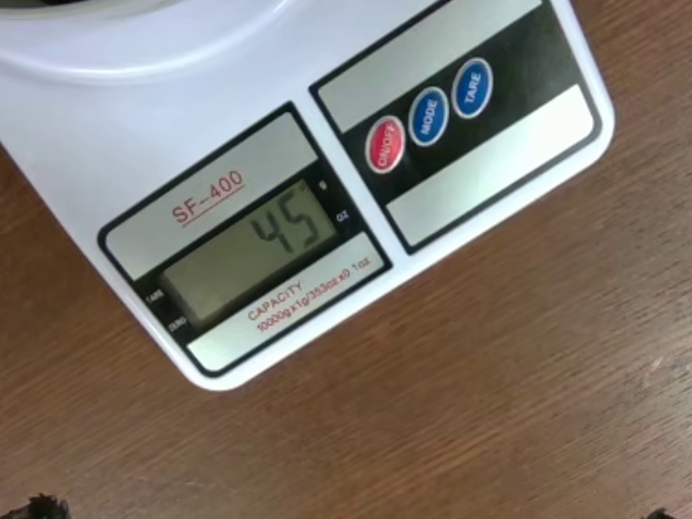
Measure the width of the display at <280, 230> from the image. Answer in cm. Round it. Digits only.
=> 2
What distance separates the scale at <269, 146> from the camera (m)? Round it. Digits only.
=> 0.17
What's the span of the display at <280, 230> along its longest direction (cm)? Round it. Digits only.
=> 5
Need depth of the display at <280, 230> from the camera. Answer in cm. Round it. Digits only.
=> 18
